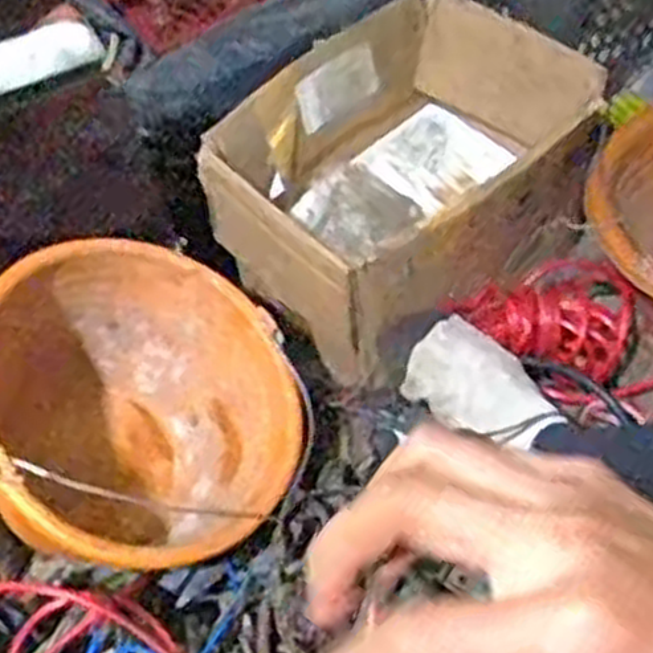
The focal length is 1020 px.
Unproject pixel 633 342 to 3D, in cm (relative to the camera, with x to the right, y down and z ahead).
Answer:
(27.0, 1.4, 88.6)

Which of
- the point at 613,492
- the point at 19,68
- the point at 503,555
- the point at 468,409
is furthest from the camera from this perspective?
the point at 468,409

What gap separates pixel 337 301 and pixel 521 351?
0.16 meters

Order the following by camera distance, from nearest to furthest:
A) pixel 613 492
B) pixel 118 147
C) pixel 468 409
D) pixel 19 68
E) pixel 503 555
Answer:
pixel 503 555
pixel 613 492
pixel 19 68
pixel 468 409
pixel 118 147

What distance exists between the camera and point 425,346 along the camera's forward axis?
0.78m

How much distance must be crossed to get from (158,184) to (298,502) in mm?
303

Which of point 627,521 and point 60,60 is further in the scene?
point 60,60

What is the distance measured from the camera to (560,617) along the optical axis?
0.25 meters

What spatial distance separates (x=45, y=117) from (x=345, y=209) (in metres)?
0.28

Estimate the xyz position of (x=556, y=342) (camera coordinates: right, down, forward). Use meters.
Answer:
(0.195, 0.013, 0.857)

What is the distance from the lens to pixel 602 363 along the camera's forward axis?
863 mm

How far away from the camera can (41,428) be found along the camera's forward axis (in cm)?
79.9

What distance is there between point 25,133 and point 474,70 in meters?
0.40

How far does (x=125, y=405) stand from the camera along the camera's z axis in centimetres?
90.2

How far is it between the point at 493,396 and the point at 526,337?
0.09 metres

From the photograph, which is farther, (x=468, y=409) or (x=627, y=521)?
(x=468, y=409)

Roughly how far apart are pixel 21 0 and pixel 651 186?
58.9 cm

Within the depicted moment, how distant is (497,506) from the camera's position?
275mm

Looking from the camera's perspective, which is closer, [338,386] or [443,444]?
[443,444]

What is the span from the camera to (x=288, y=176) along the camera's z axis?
94.4cm

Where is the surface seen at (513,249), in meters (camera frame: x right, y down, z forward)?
(0.153, -0.063, 0.829)

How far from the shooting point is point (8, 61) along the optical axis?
66.1 cm

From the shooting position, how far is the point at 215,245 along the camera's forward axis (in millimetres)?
913
